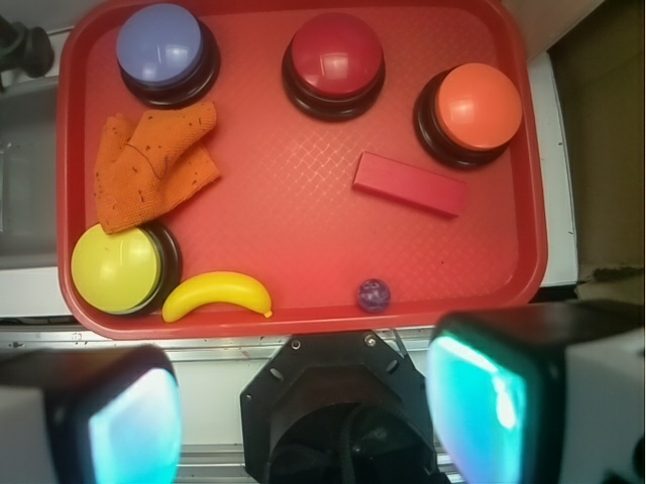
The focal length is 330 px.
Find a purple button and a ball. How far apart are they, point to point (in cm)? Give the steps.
Purple button: at (162, 45), depth ≈ 25.7 cm
Ball: at (373, 295), depth ≈ 26.1 cm
Offset in the image plane ≈ 26.3 cm
Depth offset = 26.1 - 25.7 = 0.4 cm
Straight-line distance = sqrt(offset in the image plane^2 + depth offset^2) = sqrt(26.3^2 + 0.4^2) = 26.3 cm
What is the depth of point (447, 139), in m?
0.27
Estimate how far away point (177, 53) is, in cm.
26.0
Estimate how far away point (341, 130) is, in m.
0.29
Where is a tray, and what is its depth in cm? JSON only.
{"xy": [302, 192], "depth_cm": 28.6}
